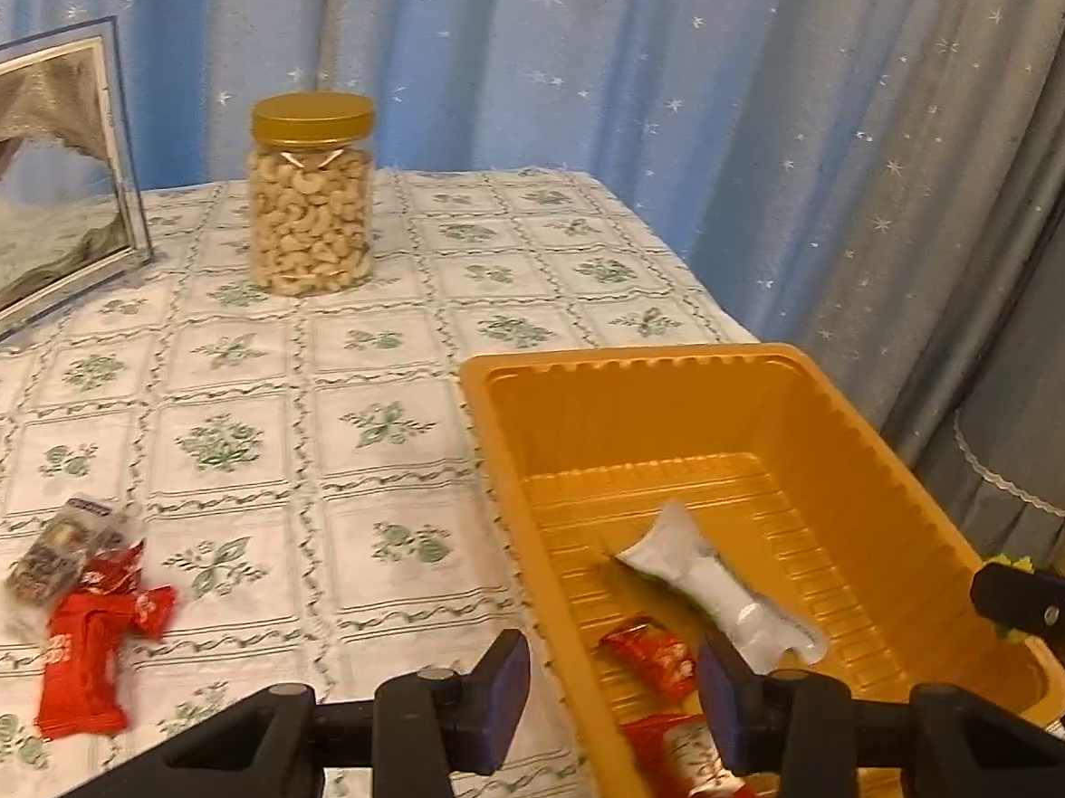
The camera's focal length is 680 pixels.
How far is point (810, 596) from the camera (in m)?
0.35
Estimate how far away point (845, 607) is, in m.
0.35
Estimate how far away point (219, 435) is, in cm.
34.0
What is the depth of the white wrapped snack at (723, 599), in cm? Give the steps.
Physical size ≈ 8.9 cm
Edges: (648, 530), (787, 657)
Size in pixels = sqrt((787 - 648)^2 + (657 - 530)^2) = 188 px
Depth = focal length * physical size / size in pixels = 680 * 8.9 / 188 = 32.2 cm
